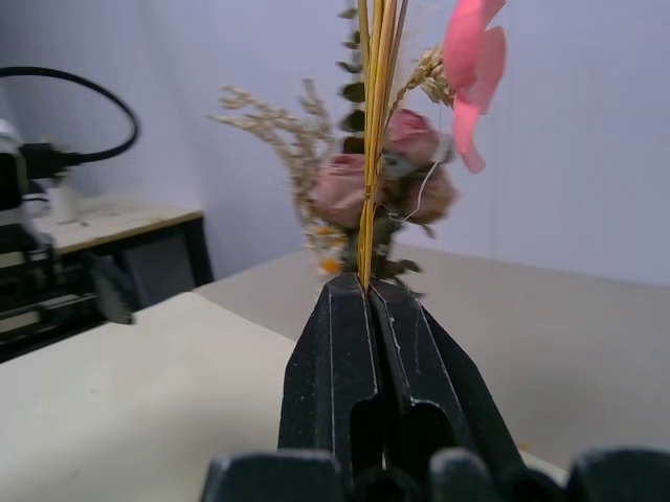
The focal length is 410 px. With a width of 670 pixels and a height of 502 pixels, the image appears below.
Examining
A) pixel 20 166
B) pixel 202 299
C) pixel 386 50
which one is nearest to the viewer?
pixel 386 50

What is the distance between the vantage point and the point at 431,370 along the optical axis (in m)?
0.064

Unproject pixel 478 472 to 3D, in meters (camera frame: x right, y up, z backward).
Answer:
(0.018, -0.027, -0.050)

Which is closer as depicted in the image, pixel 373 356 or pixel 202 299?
pixel 373 356

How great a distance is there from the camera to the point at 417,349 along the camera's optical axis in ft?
0.218

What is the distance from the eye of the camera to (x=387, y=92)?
0.092 meters

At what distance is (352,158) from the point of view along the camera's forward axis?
8.53 inches

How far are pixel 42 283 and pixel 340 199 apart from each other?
6.89 inches

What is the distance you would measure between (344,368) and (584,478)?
32mm

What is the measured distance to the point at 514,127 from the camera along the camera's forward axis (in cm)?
61.8

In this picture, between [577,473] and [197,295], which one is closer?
[577,473]

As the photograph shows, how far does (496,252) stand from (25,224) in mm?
660

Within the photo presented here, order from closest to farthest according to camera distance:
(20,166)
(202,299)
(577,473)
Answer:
(577,473), (20,166), (202,299)

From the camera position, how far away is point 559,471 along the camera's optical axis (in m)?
0.314

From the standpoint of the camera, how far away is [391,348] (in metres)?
0.068

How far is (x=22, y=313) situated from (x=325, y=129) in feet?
0.650

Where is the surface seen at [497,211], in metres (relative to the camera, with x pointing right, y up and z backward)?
(0.276, 0.065, -0.681)

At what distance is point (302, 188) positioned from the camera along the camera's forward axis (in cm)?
24.9

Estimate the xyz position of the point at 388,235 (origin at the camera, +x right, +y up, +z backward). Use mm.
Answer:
(34, 9, -240)

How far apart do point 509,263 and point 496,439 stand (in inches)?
27.73

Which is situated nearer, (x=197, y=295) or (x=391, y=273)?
(x=391, y=273)

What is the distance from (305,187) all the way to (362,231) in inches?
6.23

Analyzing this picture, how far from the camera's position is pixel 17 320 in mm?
221
